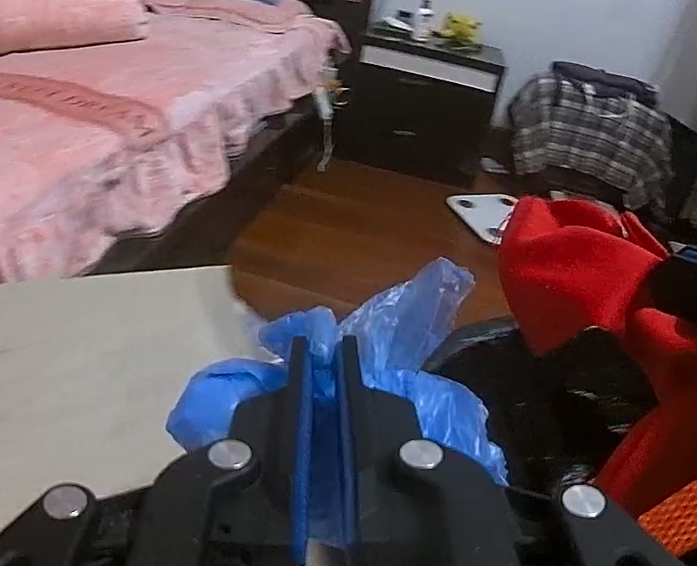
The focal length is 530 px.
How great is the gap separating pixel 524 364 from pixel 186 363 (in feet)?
0.821

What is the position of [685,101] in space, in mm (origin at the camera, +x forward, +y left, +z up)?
(1754, -1408, 704)

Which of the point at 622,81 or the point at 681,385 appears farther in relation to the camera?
the point at 622,81

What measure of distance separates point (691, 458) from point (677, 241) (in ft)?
6.685

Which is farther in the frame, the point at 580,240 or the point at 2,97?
the point at 2,97

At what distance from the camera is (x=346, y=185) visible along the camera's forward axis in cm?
171.9

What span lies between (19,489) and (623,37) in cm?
221.6

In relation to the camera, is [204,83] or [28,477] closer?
[28,477]

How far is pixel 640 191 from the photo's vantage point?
1.757 meters

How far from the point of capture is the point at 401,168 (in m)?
1.848

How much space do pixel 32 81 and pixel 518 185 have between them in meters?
1.668

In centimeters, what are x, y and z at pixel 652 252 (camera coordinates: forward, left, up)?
(15.8, -10.4, 0.8)

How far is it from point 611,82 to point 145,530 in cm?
200.8

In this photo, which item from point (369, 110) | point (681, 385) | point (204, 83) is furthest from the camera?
point (369, 110)

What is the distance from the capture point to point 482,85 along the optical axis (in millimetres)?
1613

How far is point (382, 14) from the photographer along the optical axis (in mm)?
1892

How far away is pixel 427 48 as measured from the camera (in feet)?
5.240

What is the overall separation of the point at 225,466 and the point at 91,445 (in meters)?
0.238

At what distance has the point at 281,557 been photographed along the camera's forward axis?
6.4 centimetres

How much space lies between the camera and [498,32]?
183.3 centimetres

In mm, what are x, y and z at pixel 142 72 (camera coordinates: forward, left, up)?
(1002, 442, 446)

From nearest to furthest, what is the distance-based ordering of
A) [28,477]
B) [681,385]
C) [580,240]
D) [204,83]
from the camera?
[681,385] < [580,240] < [28,477] < [204,83]

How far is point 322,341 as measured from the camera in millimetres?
125
